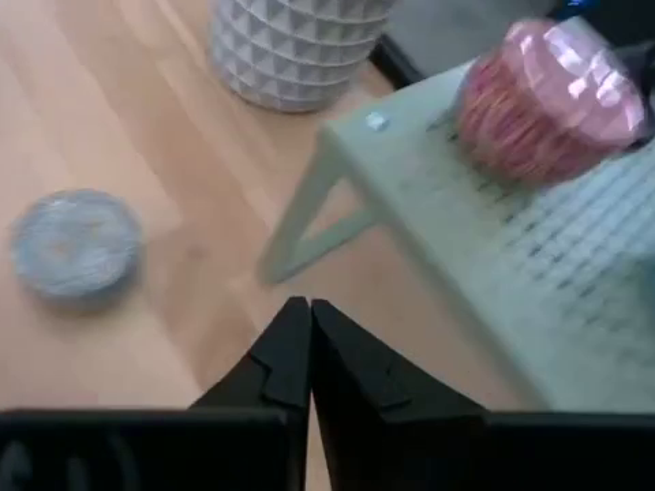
How far is the planter near x=289, y=45 from where the picture was taken, in centimetres? Reply in plain English.

It's roughly 29.6 cm from the lens.

the pink speckled round candle, width
Answer in centimetres. Reply in plain English.

About 6.8 cm, judging by the image.

what's the real distance the planter near x=289, y=45 to the pink speckled round candle near x=553, y=111
Answer in centimetres. Reply in plain English.

About 18.8 cm, straight-line.

